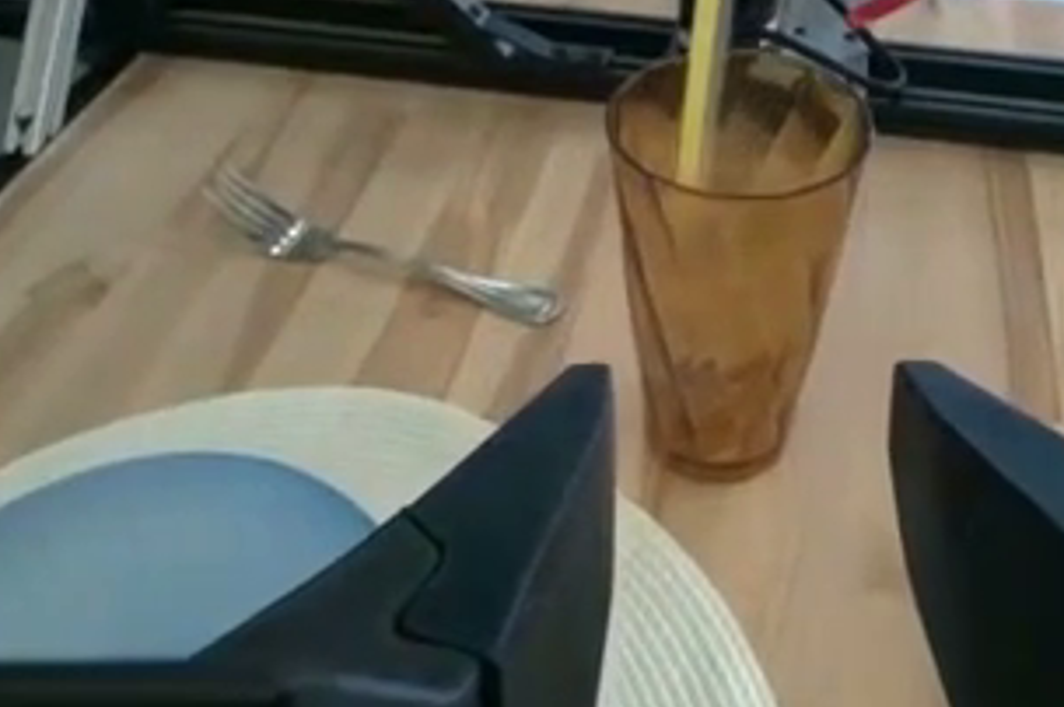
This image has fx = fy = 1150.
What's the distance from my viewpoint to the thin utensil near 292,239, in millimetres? I'd say 568 millimetres.
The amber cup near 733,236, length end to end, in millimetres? Somewhere around 169 millimetres.
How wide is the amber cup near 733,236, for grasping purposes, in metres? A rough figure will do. Looks like 0.07 metres.
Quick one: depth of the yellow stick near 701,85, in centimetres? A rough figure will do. It's 38 centimetres away.
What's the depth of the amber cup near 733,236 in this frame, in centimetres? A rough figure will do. I'd estimate 37 centimetres.
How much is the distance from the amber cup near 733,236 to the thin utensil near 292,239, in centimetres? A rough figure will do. The distance is about 29 centimetres.
